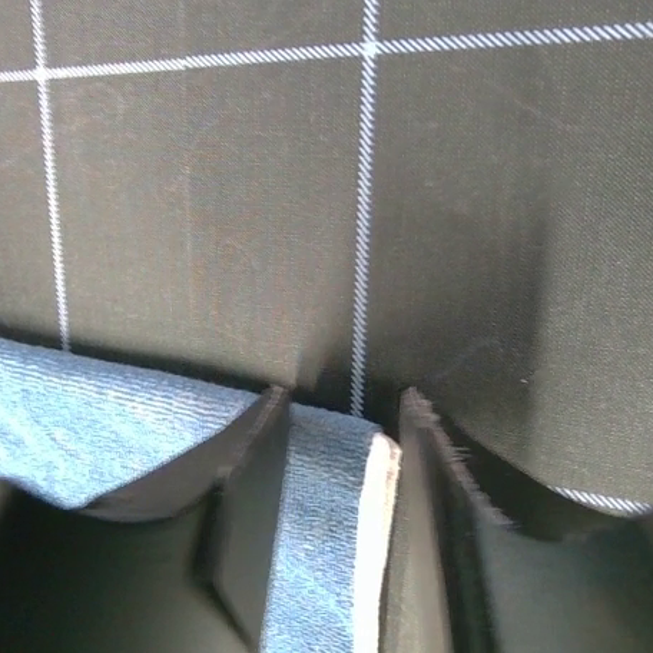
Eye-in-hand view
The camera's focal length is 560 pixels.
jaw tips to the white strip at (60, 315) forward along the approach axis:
0.046m.
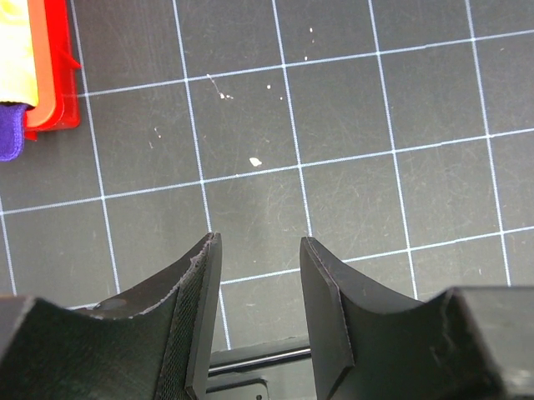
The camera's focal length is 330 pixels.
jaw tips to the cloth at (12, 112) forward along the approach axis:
0.135m.
